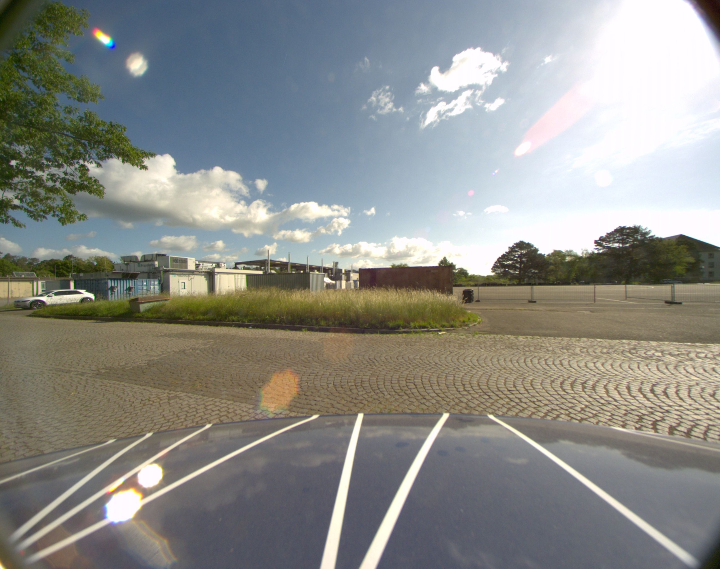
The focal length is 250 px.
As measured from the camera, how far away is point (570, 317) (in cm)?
1150

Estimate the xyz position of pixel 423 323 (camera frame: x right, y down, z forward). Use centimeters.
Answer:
(228, 134, 935)

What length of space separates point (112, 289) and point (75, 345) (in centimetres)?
2492

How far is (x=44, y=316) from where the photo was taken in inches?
647

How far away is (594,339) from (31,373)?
1393 centimetres

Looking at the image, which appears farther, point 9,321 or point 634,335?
point 9,321

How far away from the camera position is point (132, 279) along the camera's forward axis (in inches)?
1088

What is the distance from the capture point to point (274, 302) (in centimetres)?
1219

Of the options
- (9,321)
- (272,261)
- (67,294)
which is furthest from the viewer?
(272,261)

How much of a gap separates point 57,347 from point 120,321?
7.23 metres

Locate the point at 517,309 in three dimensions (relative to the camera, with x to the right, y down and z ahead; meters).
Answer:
(9.18, 1.30, 14.91)

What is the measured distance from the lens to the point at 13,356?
22.1ft

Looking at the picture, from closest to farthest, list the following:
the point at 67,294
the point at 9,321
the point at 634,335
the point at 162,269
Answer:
the point at 634,335 < the point at 9,321 < the point at 67,294 < the point at 162,269

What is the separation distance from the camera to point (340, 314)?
33.5 feet

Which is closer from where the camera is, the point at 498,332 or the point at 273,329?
the point at 498,332

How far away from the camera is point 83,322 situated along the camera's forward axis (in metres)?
13.7

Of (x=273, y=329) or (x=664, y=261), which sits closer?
(x=273, y=329)

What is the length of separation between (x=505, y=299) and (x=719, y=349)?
15512 millimetres

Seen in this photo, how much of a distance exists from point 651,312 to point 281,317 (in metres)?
18.0

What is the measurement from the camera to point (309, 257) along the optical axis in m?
66.7

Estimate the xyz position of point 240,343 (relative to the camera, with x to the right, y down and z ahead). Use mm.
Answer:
(-3685, 1707, 7713)

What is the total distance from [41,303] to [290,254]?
40168 millimetres

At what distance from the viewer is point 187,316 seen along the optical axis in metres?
12.6
